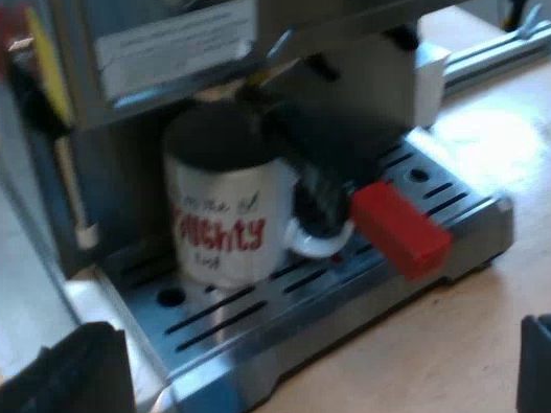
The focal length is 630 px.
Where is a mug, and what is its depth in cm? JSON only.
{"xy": [231, 186], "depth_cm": 36.3}
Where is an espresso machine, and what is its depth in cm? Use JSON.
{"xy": [119, 38], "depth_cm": 24.1}
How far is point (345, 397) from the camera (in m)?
0.425
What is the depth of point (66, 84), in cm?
24.1
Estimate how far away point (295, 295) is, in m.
0.416
